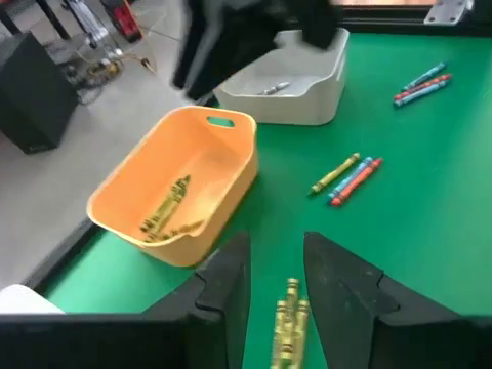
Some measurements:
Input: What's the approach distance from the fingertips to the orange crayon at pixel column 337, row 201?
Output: 26.4 centimetres
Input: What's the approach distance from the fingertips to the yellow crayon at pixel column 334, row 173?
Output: 30.1 centimetres
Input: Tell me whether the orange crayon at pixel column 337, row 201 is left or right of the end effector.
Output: Right
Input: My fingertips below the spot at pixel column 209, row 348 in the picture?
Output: No
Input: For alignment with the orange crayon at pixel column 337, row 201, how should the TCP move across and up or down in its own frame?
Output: Right by 9.4 centimetres / down by 9.3 centimetres
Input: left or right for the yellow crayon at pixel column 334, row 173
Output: Right
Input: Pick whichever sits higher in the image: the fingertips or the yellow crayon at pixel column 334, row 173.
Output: The yellow crayon at pixel column 334, row 173
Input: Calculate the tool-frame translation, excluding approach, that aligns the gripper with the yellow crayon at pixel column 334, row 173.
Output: Right by 9.7 centimetres / down by 7.0 centimetres
